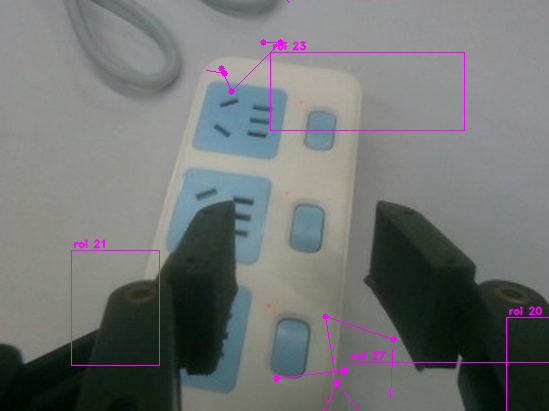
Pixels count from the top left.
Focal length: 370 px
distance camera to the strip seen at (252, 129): 152 mm
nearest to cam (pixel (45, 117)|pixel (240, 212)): pixel (240, 212)
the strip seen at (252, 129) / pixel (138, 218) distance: 67 mm
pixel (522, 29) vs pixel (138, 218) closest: pixel (138, 218)
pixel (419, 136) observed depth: 185 mm
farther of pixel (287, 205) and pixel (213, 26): pixel (213, 26)
